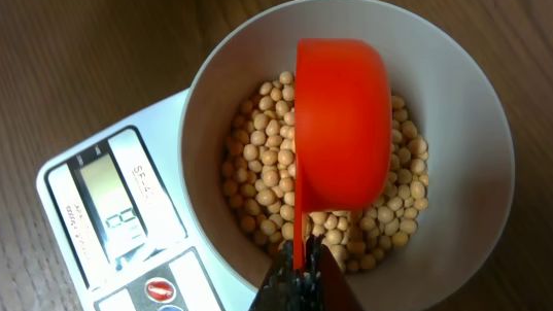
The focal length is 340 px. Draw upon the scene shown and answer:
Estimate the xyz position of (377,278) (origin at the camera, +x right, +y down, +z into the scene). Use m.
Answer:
(0.040, 0.049, 0.130)

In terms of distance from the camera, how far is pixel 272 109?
0.15 metres

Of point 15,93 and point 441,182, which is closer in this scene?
point 441,182

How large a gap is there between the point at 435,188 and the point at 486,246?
0.138 ft

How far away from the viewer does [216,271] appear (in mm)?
163

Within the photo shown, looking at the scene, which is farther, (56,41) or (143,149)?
(56,41)

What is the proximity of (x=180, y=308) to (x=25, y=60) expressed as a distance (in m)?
0.18

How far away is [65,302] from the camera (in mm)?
179

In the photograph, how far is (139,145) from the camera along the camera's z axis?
180mm

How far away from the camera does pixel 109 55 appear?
0.22 meters

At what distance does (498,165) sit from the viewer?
0.12 m

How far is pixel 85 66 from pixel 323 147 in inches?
7.29

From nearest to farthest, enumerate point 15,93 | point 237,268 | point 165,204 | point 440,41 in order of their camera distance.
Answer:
point 237,268 < point 440,41 < point 165,204 < point 15,93

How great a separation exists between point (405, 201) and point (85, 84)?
198 millimetres

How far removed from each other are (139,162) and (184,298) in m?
0.07

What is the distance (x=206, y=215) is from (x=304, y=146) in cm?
4.3

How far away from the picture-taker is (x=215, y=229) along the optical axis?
0.12 metres

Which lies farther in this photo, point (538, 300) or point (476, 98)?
point (538, 300)

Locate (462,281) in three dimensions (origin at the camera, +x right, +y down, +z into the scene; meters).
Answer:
(0.060, 0.041, 0.104)

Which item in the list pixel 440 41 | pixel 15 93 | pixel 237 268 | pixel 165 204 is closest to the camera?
pixel 237 268

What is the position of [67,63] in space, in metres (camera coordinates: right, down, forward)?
(-0.131, -0.058, 0.215)

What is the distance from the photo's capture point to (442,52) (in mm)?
129

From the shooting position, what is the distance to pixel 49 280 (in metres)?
0.18
